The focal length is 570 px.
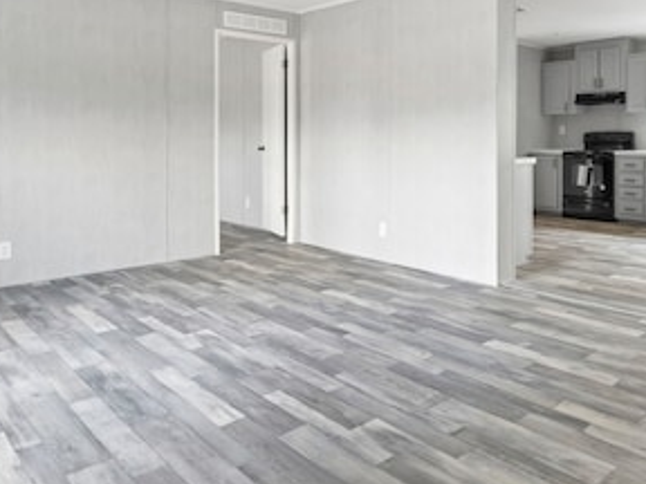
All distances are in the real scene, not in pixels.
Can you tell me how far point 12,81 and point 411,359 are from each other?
152 inches

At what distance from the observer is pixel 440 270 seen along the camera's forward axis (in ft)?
15.7

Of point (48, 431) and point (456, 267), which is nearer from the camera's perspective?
point (48, 431)

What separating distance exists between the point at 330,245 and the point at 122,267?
1806 millimetres

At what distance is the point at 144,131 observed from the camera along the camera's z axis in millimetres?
5588

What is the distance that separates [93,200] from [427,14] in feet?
10.5

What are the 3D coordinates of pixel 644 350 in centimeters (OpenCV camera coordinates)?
(173, 60, 289)

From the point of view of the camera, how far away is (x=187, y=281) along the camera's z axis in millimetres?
5083

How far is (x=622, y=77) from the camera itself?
685 cm

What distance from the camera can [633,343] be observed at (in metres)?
2.99

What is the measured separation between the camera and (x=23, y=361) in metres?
3.54

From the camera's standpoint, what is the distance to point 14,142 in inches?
200

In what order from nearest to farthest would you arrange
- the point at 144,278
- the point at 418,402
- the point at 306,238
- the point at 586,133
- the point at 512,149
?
the point at 418,402 → the point at 512,149 → the point at 144,278 → the point at 306,238 → the point at 586,133

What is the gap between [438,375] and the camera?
2854 millimetres

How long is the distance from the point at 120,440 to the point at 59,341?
1.42 meters

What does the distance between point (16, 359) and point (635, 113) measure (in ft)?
23.6

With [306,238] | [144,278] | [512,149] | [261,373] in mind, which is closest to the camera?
[261,373]

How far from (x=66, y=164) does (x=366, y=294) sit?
8.99 feet

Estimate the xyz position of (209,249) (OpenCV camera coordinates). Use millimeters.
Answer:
(-985, 20, 6048)

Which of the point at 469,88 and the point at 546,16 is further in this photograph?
the point at 546,16

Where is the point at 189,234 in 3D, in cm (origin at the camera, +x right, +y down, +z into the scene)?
(-115, -13, 593)

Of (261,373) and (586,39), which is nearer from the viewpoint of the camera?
(261,373)

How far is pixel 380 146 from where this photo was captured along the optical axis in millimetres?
5291
